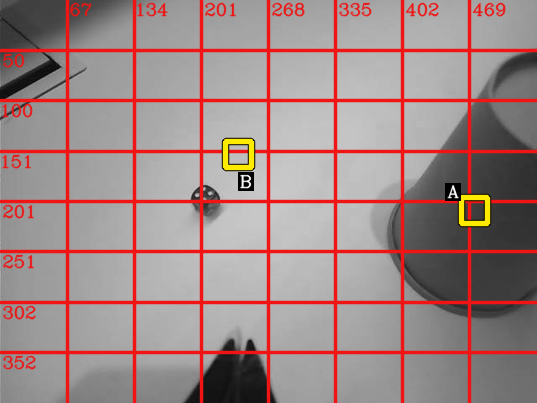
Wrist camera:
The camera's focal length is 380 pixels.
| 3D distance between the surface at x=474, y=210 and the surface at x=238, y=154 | 137 millimeters |
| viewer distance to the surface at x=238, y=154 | 231 millimeters |
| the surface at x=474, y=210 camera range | 135 millimeters |
